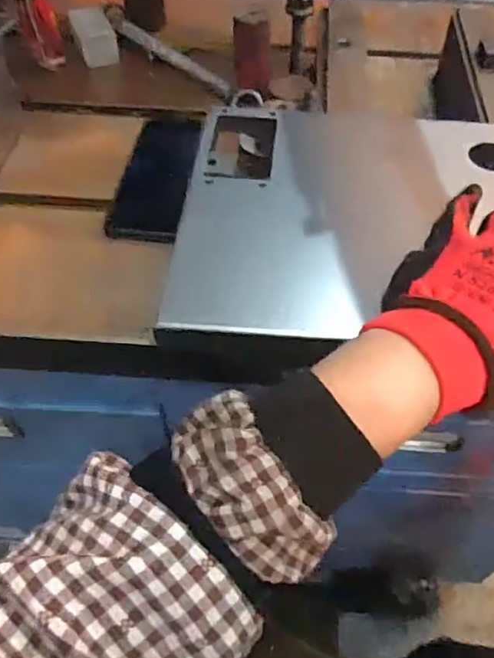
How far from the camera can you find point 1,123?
1.827ft

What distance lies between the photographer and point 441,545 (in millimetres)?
962

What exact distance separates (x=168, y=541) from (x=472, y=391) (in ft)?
0.464

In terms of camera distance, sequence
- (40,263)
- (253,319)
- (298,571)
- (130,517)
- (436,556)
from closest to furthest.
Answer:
(130,517)
(298,571)
(253,319)
(40,263)
(436,556)

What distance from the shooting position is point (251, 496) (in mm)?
226

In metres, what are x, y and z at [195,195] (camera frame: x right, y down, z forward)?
(-0.033, -0.086, 0.367)

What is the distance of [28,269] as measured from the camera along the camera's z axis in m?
0.497

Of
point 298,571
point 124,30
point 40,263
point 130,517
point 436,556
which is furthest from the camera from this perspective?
point 436,556

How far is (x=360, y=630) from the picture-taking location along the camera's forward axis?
1.055 meters

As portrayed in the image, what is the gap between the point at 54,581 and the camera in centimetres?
21.3

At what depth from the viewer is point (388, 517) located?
1.001 m

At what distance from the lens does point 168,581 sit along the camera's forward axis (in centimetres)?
21.4

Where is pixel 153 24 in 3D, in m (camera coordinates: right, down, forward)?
(-0.120, -0.393, 0.725)

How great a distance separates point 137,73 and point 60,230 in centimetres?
28.4

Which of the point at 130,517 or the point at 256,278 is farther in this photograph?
the point at 256,278

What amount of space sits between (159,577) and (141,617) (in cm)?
1.8

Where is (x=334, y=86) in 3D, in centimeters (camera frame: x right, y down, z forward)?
(8.3, -23.0, 52.7)

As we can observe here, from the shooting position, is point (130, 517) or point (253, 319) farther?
point (253, 319)

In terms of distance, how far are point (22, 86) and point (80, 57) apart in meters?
0.077

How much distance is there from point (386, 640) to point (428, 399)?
965 millimetres

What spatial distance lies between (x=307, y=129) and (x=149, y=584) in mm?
307

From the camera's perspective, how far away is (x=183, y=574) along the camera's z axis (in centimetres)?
21.5

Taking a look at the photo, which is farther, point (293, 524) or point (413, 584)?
point (413, 584)
